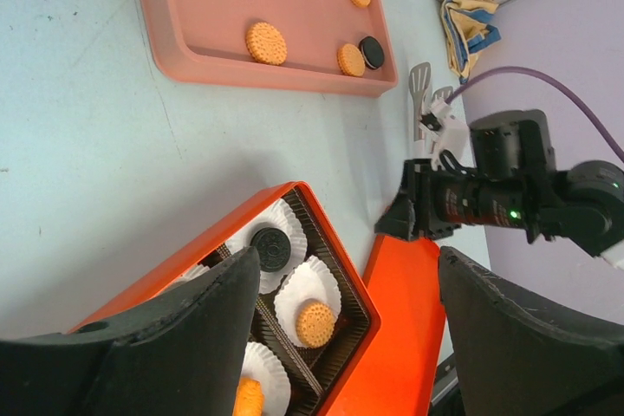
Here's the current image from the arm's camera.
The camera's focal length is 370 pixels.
The orange cookie near (264, 39) and the black cookie near (269, 240) differ in distance from the gripper's fingertips, and the closer object is the black cookie.
The way the black cookie near (269, 240) must go, vertically in the frame, to land at the pale pink shallow tray near (198, 28) is up.
To line up with the gripper, the pale pink shallow tray near (198, 28) should be shifted sideways, as seen in the image, to the right.
